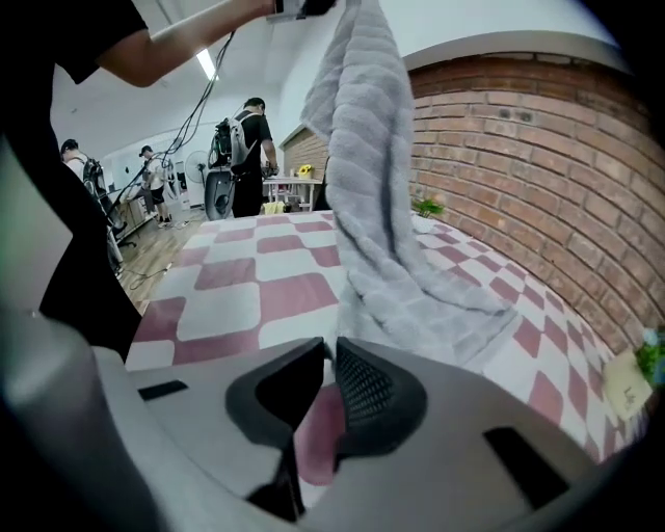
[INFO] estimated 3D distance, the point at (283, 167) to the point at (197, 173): 2.135 m
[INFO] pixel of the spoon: spoon not visible
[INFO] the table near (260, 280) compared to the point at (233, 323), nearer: the point at (233, 323)
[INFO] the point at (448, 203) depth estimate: 0.511 m
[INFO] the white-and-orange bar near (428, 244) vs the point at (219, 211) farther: not in this picture
